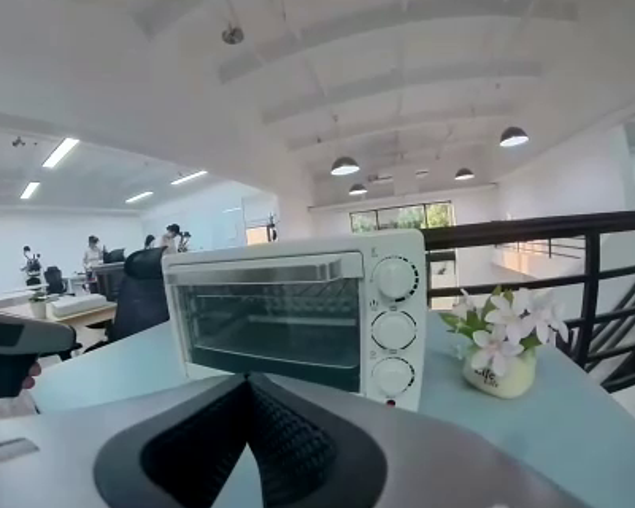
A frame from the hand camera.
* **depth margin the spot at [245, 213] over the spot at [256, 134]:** 1.23 metres
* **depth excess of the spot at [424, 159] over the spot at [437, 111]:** 1.44 metres
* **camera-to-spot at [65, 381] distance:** 0.31 metres
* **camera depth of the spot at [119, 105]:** 1.64 metres
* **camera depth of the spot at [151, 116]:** 2.05 metres
